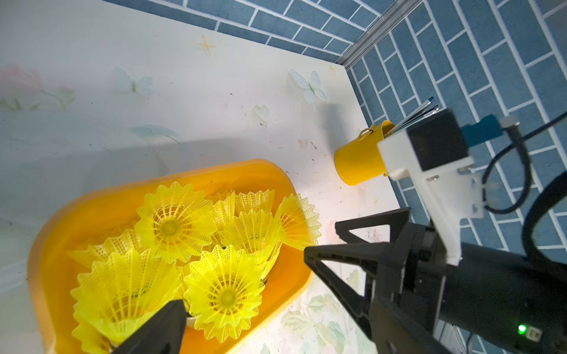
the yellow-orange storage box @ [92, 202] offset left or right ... left: 14.5 centimetres
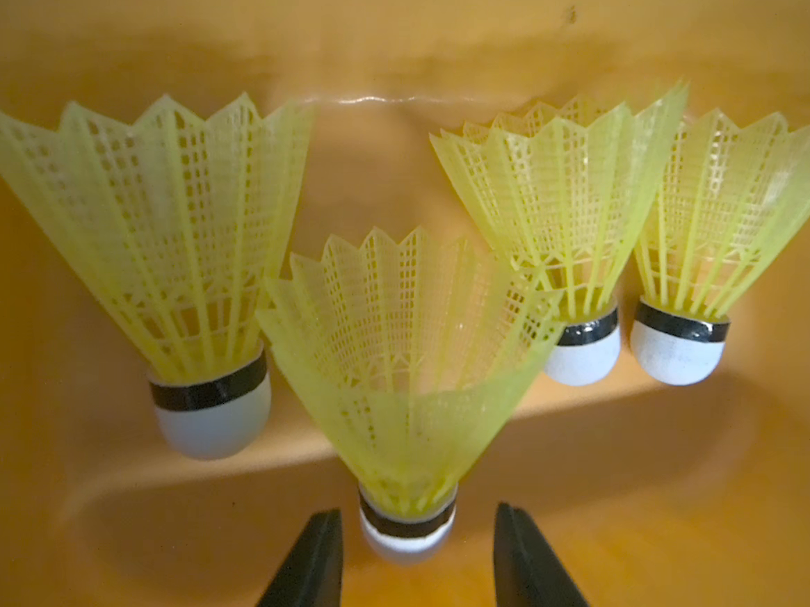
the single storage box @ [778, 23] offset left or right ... right: 8.8 centimetres
